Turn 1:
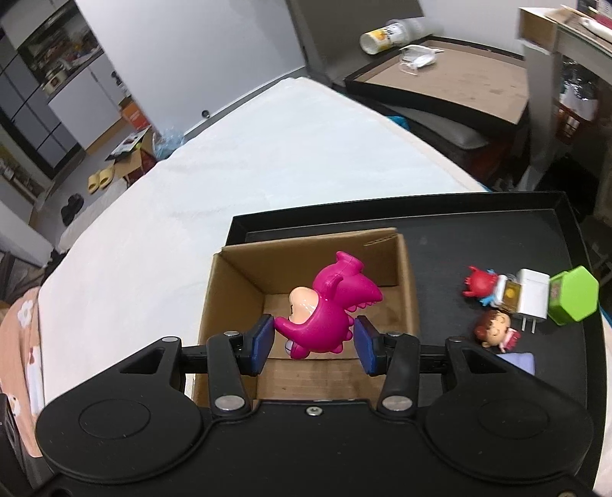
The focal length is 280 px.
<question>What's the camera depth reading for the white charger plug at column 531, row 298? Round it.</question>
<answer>9 inches.</answer>
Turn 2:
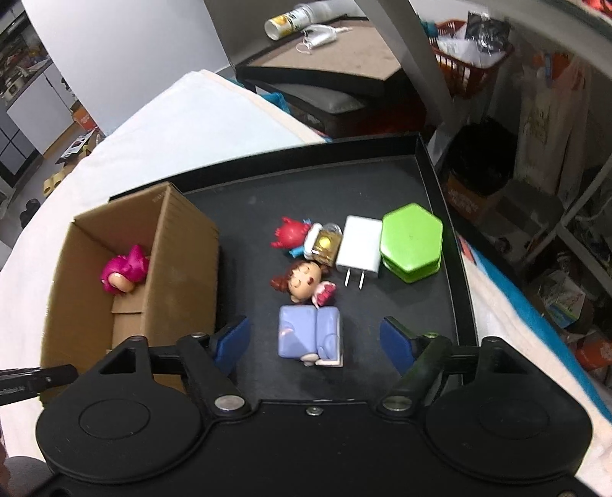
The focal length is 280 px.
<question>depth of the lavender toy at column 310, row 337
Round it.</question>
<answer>8 inches.</answer>
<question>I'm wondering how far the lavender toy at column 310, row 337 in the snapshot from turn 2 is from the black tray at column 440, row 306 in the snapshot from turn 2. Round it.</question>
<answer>5 inches.</answer>
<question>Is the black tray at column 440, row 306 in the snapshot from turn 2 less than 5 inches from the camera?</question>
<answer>No.</answer>
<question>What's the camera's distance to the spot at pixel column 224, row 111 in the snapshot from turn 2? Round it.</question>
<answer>16 inches.</answer>
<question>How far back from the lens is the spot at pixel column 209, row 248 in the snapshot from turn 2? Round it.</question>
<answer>9 inches.</answer>
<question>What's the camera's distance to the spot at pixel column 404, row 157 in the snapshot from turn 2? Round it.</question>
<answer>12 inches.</answer>
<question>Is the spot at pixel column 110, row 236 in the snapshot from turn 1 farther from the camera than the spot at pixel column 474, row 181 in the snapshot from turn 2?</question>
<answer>No.</answer>
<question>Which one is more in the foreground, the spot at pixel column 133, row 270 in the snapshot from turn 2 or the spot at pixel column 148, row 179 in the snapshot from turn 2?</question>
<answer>The spot at pixel column 133, row 270 in the snapshot from turn 2.</answer>
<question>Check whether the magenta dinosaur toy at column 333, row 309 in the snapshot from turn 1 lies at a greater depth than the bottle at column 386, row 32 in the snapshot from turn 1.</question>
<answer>No.</answer>
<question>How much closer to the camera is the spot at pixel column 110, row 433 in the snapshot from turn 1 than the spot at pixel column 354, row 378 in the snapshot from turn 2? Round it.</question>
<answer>7 inches.</answer>
